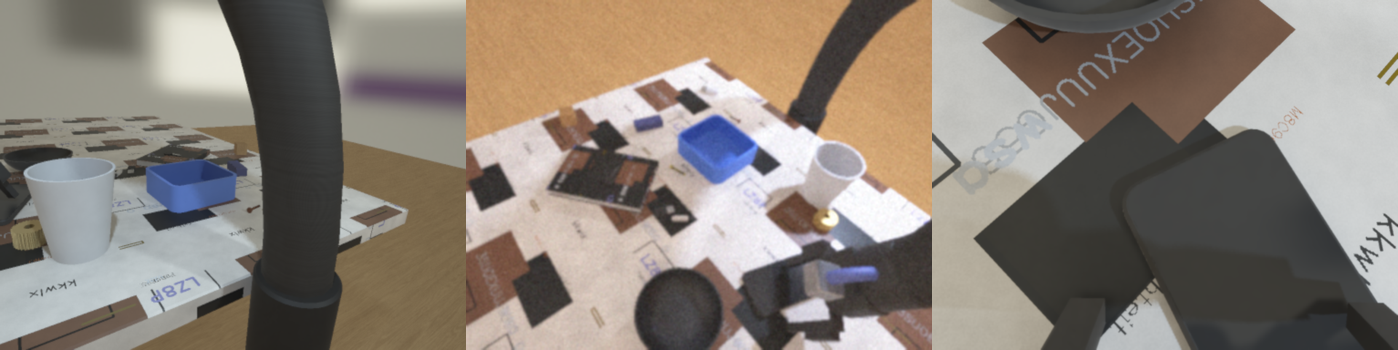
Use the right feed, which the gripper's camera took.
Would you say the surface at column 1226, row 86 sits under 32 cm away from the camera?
yes
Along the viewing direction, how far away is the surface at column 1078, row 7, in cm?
15.7 cm
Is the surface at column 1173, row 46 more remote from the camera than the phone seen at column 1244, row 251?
yes
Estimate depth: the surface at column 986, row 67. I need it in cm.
14.9 cm
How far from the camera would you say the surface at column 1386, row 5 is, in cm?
17.8 cm
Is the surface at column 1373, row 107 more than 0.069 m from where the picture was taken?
yes
